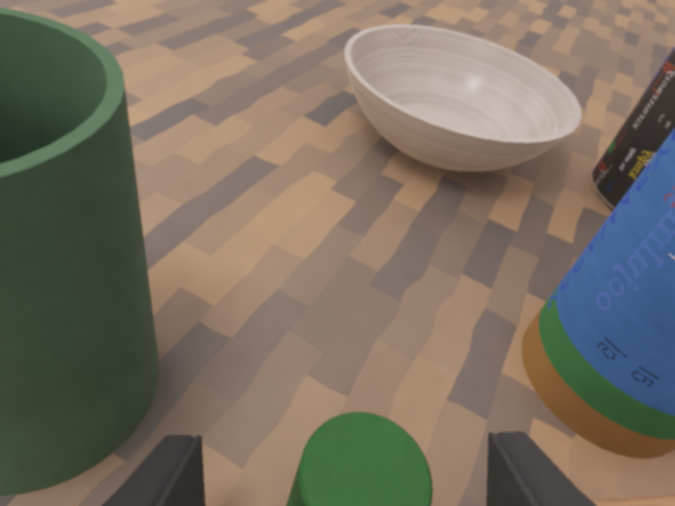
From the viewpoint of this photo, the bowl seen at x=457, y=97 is 324 mm away.
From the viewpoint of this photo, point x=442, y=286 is 212 mm away.
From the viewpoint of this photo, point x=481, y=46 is 318 mm away.
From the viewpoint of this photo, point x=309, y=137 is 277 mm away.
